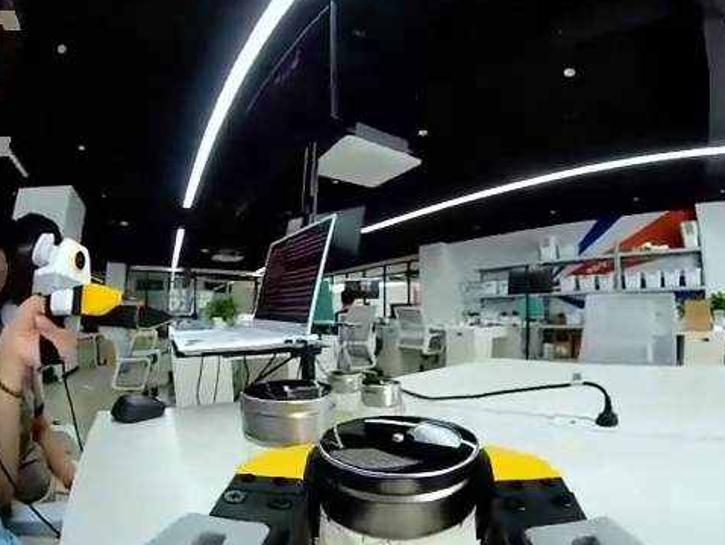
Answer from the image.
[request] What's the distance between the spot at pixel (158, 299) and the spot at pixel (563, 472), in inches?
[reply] Somewhere around 234.8 inches.
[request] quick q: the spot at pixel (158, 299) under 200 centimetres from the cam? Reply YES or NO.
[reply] NO
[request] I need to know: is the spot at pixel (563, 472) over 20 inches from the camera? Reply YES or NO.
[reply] NO
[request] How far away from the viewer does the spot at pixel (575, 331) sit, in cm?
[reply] Roughly 406.2 centimetres from the viewpoint.
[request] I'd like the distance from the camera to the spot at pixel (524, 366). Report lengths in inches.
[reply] Maybe 34.6 inches.
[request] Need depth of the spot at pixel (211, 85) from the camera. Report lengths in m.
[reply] Somewhere near 2.196 metres.
